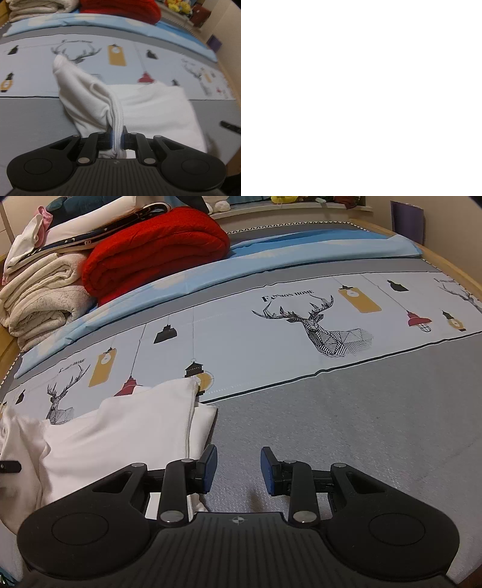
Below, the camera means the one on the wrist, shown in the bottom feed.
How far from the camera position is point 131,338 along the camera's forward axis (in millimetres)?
513

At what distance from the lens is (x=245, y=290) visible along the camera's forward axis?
1.746ft

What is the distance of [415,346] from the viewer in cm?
31.1

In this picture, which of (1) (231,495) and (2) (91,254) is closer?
(1) (231,495)

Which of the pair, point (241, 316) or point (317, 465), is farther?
point (241, 316)

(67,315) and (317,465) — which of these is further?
(67,315)

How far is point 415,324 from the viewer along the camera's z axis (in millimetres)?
345

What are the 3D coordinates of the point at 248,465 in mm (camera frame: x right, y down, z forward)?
(12, 79, 259)

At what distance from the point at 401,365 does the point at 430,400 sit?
3.09 inches

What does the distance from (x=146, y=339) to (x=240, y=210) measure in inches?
40.55

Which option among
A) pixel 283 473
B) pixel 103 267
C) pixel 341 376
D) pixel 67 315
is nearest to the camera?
pixel 283 473

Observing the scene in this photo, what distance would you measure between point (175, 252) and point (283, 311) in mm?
508

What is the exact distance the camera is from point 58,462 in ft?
0.866

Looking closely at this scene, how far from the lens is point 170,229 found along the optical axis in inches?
22.36

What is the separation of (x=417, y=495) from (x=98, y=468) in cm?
39.8

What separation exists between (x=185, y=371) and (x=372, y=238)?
100.3cm

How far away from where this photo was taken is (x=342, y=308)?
413mm

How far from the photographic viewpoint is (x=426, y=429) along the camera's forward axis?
22.3 cm

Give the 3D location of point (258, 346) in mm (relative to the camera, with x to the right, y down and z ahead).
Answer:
(35, -90, 384)

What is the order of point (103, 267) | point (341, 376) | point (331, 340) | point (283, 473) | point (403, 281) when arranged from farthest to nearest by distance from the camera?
1. point (103, 267)
2. point (403, 281)
3. point (331, 340)
4. point (341, 376)
5. point (283, 473)

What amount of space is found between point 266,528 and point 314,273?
0.650 metres

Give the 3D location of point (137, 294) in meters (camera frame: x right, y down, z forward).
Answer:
(-0.346, -0.360, 0.659)

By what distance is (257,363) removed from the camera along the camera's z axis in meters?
0.361
